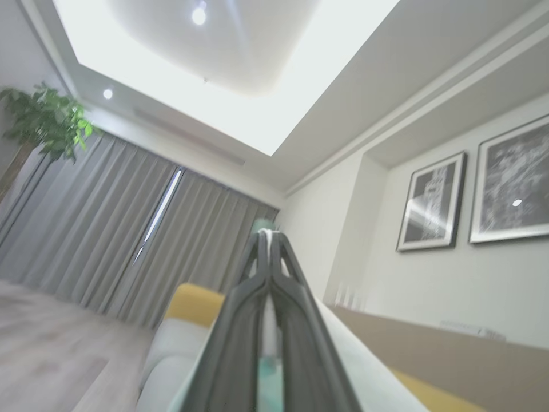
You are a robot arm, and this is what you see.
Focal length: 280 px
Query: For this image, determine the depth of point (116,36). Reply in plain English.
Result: It's 8.6 feet away.
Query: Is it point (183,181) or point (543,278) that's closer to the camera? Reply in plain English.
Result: The nearer one is point (543,278).
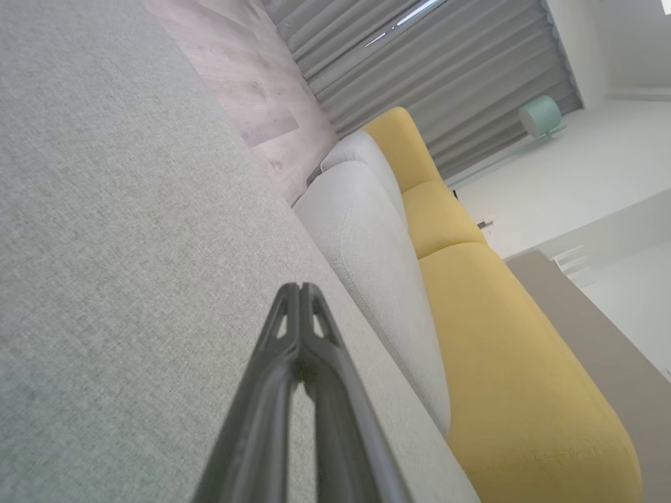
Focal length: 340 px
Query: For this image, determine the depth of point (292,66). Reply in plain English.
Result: It's 10.0 feet away.
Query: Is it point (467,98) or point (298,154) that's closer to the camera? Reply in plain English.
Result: The nearer one is point (298,154).
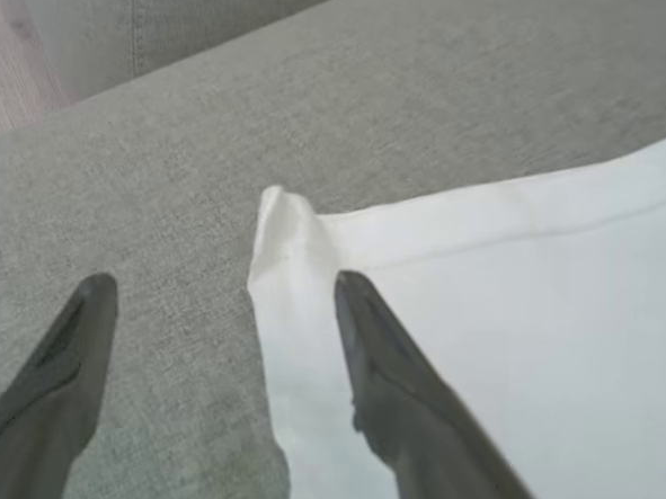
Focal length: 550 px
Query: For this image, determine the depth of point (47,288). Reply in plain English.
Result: It's 0.5 feet away.
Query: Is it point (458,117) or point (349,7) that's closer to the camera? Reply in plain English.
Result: The nearer one is point (458,117).
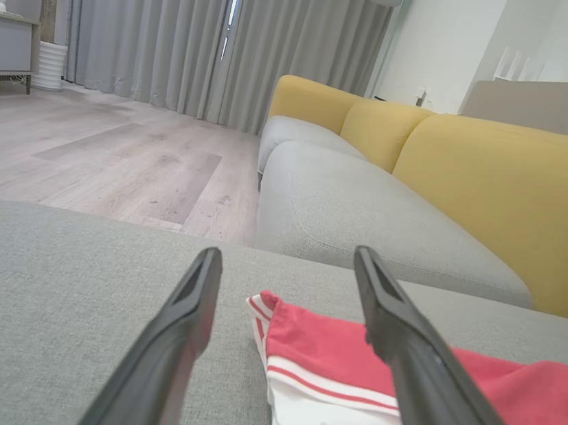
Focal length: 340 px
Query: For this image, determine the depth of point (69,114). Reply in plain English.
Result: It's 7.3 feet away.
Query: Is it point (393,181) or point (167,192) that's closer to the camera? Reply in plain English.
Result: The nearer one is point (393,181).
